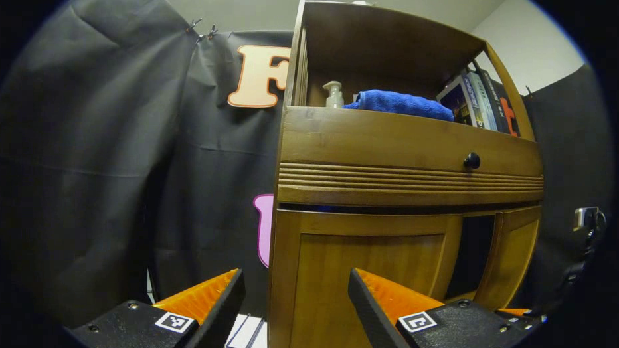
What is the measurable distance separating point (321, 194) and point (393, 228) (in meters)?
0.11

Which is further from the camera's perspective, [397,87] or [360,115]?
[397,87]

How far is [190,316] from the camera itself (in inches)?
2.76

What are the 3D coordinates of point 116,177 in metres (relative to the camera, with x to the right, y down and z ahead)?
(-0.418, 0.011, 0.321)

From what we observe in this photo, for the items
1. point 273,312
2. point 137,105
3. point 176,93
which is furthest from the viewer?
point 176,93

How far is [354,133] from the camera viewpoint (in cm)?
27.4

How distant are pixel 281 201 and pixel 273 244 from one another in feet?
0.22

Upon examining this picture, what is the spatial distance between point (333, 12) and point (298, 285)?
26.50 inches

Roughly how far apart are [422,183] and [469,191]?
8.9cm

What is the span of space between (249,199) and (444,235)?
1.910ft

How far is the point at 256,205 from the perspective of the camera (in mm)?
679

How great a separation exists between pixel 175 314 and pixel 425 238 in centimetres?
29.7

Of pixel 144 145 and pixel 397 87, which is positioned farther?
pixel 397 87

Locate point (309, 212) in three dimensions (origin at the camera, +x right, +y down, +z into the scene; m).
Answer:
(0.001, 0.055, 0.260)

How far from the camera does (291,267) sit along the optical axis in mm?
258

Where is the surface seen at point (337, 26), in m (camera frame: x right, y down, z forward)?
(0.087, -0.465, 0.456)

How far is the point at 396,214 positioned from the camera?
0.26 metres

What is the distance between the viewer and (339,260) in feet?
0.85

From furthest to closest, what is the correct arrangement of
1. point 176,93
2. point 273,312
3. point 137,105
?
point 176,93 > point 137,105 > point 273,312

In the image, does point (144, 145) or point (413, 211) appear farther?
point (144, 145)

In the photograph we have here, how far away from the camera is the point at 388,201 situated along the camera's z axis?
25.8 centimetres

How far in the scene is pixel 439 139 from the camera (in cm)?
27.0

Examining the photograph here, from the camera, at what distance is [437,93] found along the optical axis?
0.63 m
